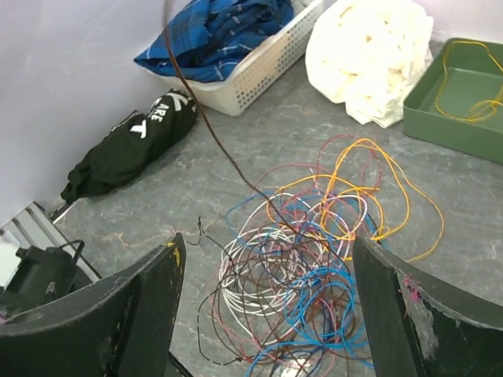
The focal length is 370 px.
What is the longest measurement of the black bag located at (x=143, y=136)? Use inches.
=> around 11.9 in
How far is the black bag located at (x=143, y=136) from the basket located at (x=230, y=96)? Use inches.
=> around 6.7 in
